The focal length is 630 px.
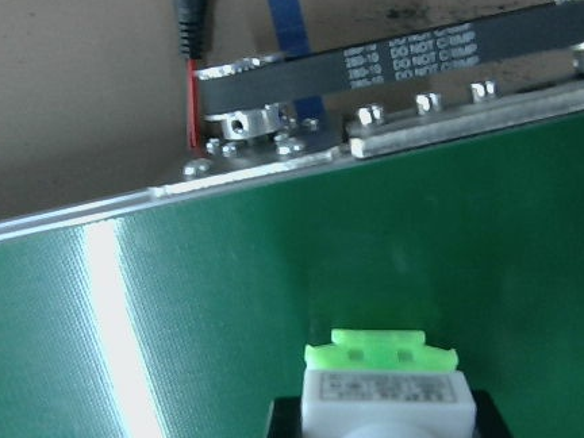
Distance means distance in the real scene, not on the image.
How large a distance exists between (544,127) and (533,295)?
0.046m

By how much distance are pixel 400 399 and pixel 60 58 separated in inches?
6.33

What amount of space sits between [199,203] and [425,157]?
58 millimetres

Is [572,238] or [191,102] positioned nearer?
[572,238]

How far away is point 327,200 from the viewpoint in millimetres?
158

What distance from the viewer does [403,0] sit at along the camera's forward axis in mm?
205

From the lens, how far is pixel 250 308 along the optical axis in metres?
0.169

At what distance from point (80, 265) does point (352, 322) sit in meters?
0.073

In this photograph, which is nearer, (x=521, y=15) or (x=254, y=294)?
(x=521, y=15)

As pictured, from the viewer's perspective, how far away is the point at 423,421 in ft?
0.441

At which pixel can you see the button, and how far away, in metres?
(390, 407), 0.134 metres

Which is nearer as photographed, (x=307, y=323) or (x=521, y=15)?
(x=521, y=15)

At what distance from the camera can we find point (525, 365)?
17.0 centimetres

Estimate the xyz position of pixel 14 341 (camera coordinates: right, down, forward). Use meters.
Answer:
(-0.075, 0.033, 0.176)

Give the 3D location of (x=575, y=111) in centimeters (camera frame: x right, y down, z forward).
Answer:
(6.9, -2.6, 14.7)

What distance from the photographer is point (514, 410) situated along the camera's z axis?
0.174 m

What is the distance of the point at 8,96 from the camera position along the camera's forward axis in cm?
22.2

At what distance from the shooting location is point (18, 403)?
18.2 cm
